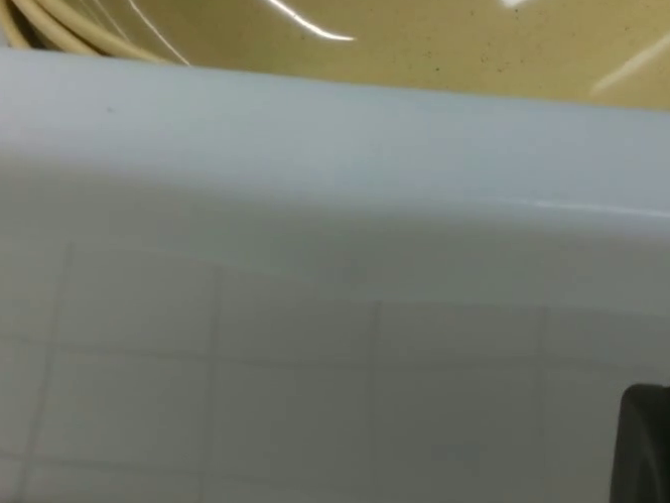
Query: Need to know if the spot at 120,323 is further from the camera than the spot at 126,64.
Result: Yes
Query: Need to know if the spot at 404,280 is further from the camera than the spot at 471,25.
Result: No
Query: Need to know if the spot at 258,293 is further from the camera than the spot at 402,31.
Result: No
Query: Check whether the distance from the camera to the spot at 117,112 exceeds 20 cm.
Result: No
Query: Distance, the spot at 471,25 to the spot at 404,280? Reply in plain English.
Result: The distance separating the spot at 471,25 and the spot at 404,280 is roughly 21.4 cm.
Query: Say how far the spot at 126,64 is from the spot at 120,323. Reply in plain English.
Result: From the spot at 126,64 to the spot at 120,323 it is 5.2 cm.
